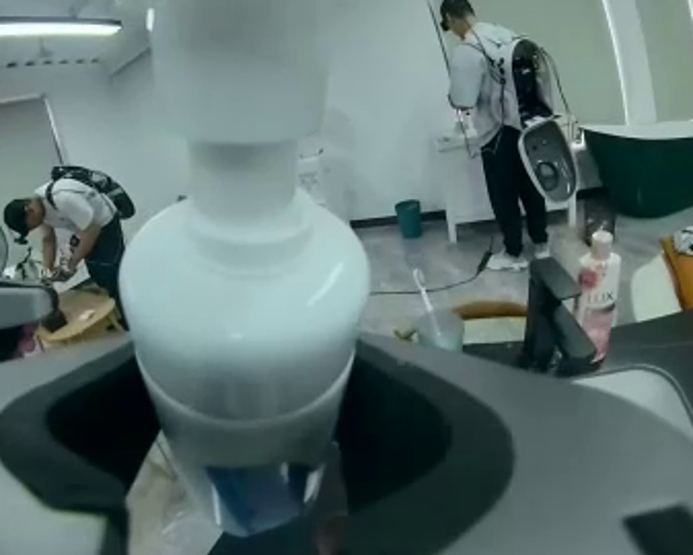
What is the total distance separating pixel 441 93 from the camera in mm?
2332

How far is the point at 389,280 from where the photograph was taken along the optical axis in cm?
224.5

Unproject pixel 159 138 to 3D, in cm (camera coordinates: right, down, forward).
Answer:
(-233.0, -169.3, 313.4)

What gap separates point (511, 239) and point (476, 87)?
926 mm

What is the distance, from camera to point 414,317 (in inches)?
73.97

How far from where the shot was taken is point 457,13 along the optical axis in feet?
4.468

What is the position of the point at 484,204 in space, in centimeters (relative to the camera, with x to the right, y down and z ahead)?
(102.7, -48.4, 228.0)

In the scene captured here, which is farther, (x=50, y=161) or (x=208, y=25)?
(x=50, y=161)

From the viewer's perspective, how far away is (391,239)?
9.120 ft

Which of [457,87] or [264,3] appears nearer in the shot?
[264,3]

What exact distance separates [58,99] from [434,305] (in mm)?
4469

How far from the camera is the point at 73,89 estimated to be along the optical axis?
232.1 centimetres

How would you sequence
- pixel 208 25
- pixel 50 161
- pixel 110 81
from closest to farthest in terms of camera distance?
1. pixel 208 25
2. pixel 50 161
3. pixel 110 81

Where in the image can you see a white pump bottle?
(237,255)

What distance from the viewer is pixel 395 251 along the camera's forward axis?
2588 mm

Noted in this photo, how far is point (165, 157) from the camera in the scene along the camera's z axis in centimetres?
325.5

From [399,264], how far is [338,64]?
5.872 feet

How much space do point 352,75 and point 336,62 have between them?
0.627 feet
